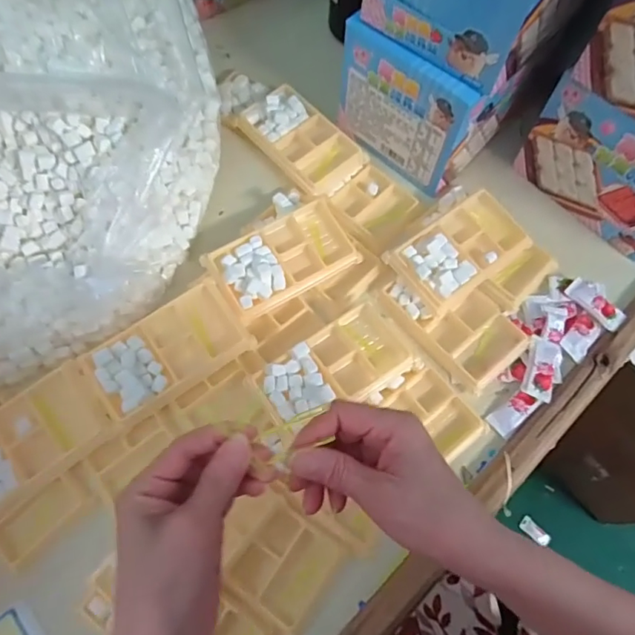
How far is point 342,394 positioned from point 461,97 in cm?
27.4

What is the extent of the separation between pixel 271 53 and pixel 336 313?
36.3 cm

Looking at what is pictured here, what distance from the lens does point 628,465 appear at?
2.601ft

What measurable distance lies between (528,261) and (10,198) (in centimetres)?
50.8

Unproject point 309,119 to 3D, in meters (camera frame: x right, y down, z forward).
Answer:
(-0.008, -0.215, 0.543)

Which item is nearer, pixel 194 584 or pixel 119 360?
pixel 194 584

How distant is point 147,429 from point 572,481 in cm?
90.6

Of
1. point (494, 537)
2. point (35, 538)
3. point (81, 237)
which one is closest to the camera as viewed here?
point (494, 537)

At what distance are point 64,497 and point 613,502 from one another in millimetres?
943

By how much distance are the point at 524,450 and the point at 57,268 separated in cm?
44.3

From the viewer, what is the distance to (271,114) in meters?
0.536

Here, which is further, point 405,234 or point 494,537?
point 405,234

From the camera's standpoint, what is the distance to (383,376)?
1.430 feet

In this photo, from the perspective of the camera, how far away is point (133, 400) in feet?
1.376

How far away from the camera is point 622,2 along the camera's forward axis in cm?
37.3

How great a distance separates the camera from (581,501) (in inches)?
39.69

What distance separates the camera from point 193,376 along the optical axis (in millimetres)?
439

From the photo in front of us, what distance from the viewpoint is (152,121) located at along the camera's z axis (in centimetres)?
47.7

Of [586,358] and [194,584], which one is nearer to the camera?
[194,584]

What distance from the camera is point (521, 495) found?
1028mm

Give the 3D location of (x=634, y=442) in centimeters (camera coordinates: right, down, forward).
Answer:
(47.6, 18.8, 75.3)

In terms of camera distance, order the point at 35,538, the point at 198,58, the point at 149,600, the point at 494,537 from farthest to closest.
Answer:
the point at 198,58 > the point at 35,538 > the point at 494,537 > the point at 149,600

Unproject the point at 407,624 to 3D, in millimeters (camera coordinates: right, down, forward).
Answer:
(75, 256, 418)
